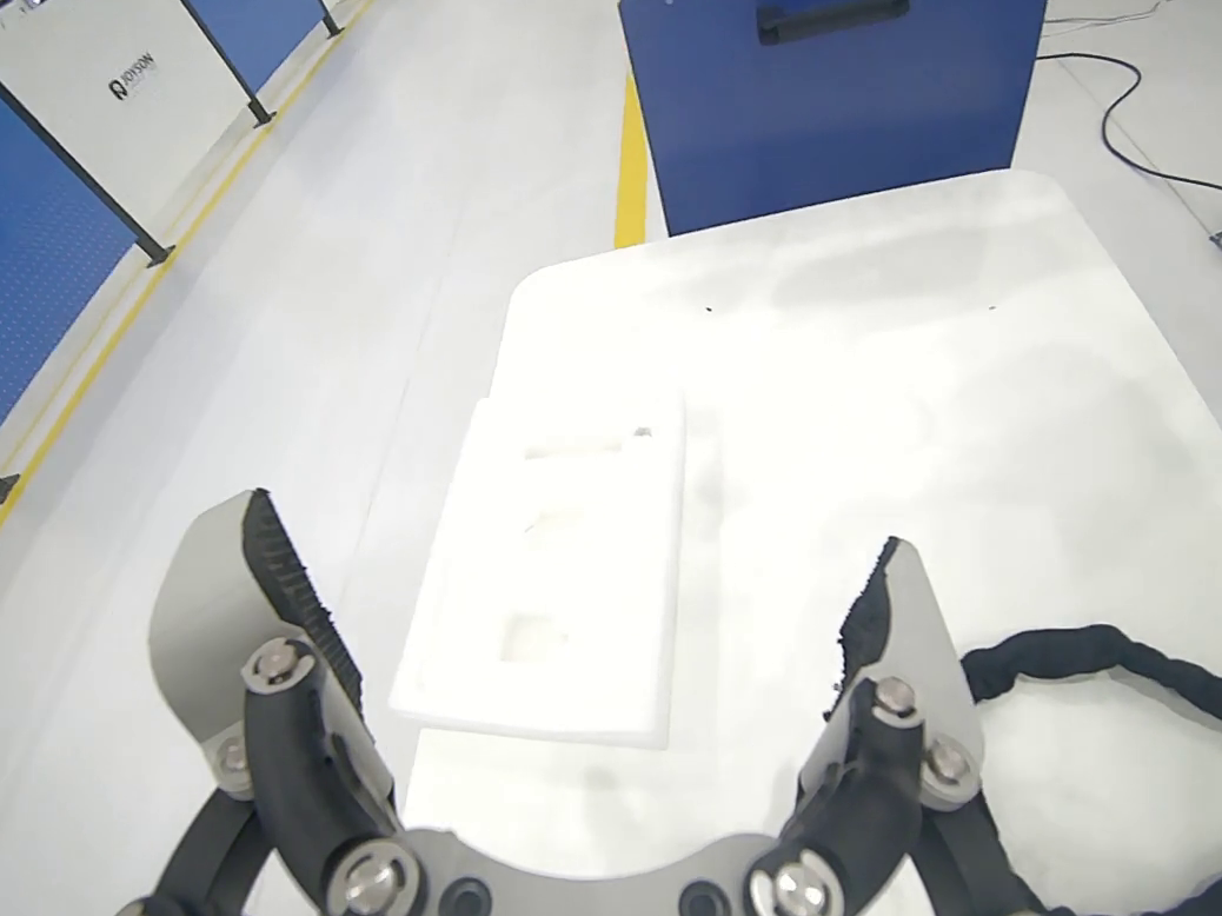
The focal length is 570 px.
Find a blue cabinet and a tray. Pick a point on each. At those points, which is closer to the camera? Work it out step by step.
Blue cabinet: at (834, 57), depth ≈ 54.8 cm
Tray: at (480, 694), depth ≈ 39.9 cm
Comparison: 39.9 < 54.8
Answer: tray
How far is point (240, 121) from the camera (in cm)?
343.6
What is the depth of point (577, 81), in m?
2.386
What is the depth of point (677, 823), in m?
0.351
